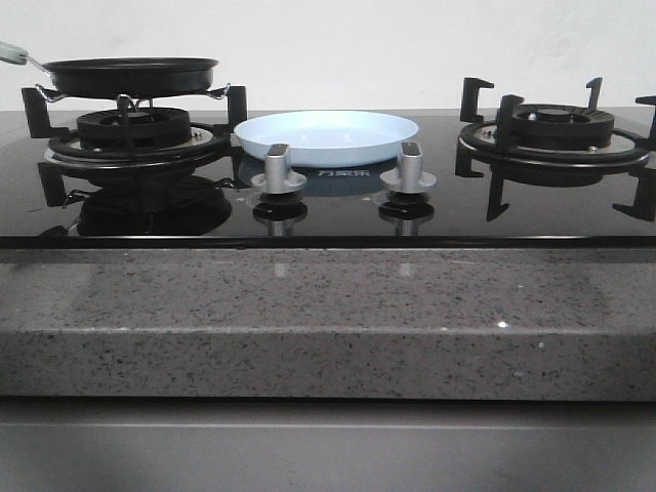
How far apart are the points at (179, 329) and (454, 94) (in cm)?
65.5
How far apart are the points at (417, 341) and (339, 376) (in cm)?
4.1
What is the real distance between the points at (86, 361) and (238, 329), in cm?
7.7
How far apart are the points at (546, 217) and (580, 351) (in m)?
0.67
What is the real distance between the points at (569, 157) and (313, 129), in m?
0.28
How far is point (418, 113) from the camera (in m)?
0.78
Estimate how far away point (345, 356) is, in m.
0.24
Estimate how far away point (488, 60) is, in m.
0.76
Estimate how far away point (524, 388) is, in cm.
24.4
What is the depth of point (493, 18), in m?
0.74
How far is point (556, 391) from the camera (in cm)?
24.5
